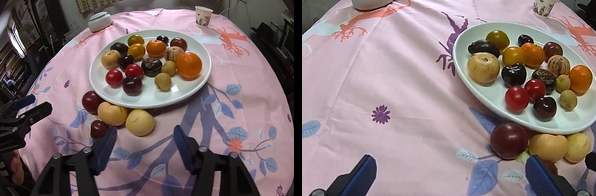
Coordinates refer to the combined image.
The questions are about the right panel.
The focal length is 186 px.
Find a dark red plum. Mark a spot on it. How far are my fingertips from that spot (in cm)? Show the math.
Where the fingertips would meet: pixel (449, 151), depth ≈ 13.1 cm
Dark red plum: pixel (508, 140), depth ≈ 17.5 cm
Ahead = object depth − fingertip depth = 17.5 − 13.1 = 4.4 cm
Right of the fingertips ≈ 5.9 cm
Down from the fingertips ≈ 0.3 cm
Total distance = √(ahead² + right² + down²) = √(4.4² + 5.9² + 0.3²) = 7.4 cm
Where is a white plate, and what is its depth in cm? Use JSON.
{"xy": [583, 119], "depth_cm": 21.4}
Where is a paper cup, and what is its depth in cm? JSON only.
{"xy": [545, 2], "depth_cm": 42.5}
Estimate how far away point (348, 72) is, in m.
0.270
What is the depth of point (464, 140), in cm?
20.8
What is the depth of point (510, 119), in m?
0.192
